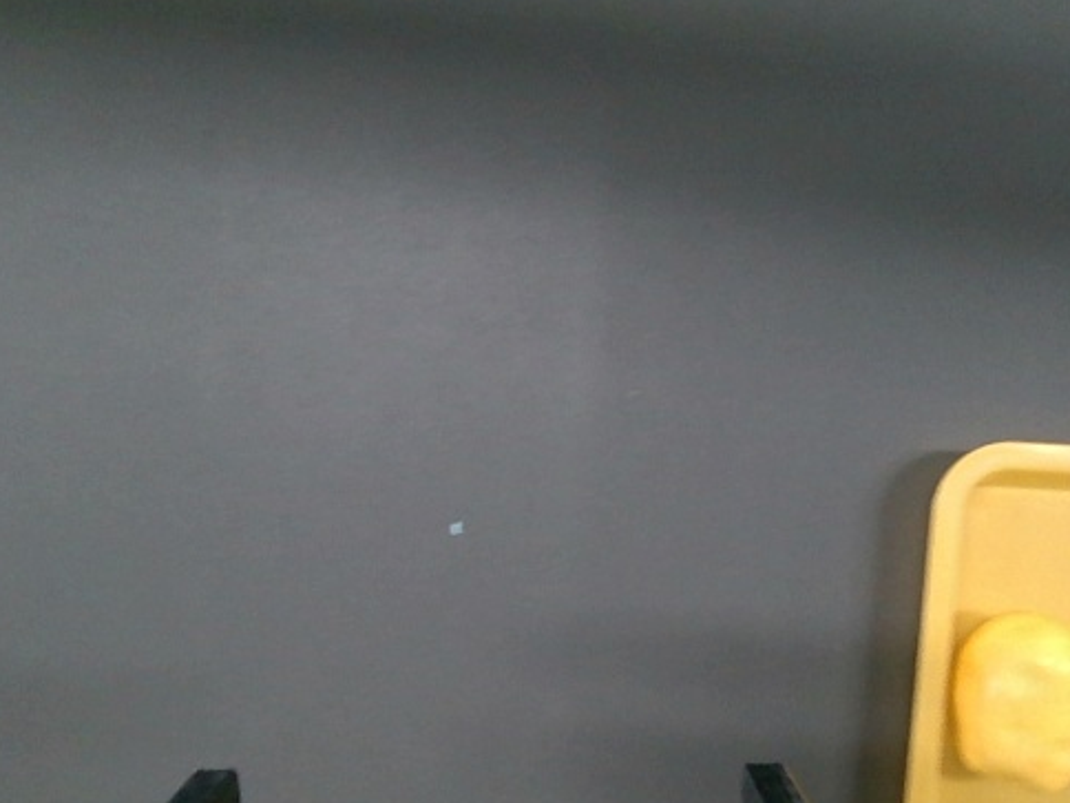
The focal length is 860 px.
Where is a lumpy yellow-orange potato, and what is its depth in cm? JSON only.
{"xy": [1024, 722], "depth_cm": 41.2}
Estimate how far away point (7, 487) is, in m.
0.484
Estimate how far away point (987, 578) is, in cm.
45.7
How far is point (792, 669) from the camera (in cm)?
46.9
